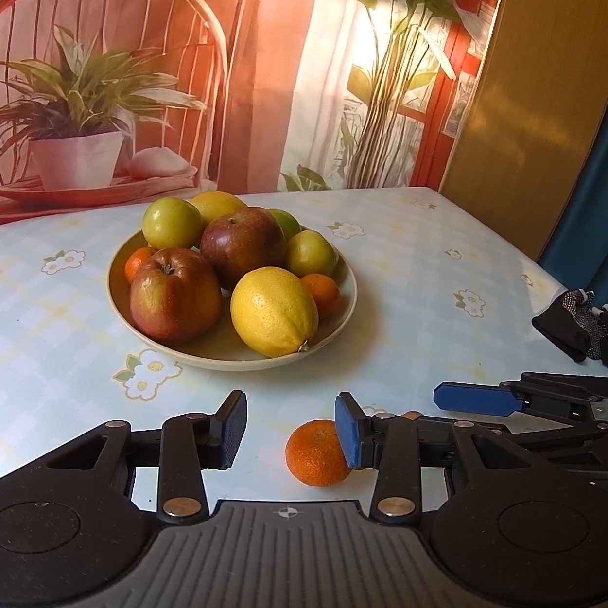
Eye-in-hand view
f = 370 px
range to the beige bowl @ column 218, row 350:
0.243 m.
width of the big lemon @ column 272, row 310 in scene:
0.052 m.
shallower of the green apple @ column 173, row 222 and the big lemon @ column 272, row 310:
The big lemon.
